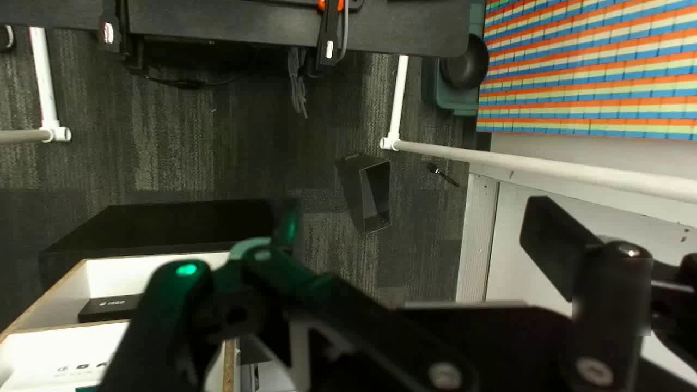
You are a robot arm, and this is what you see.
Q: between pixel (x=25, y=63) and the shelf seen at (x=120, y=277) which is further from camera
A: Pixel (x=25, y=63)
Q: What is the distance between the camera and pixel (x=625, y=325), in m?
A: ~0.080 m
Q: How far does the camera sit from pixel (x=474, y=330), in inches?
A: ~3.5 in
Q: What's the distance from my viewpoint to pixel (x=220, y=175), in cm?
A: ~131.6 cm
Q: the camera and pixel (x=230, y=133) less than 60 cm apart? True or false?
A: False
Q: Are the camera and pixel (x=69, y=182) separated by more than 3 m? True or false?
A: False
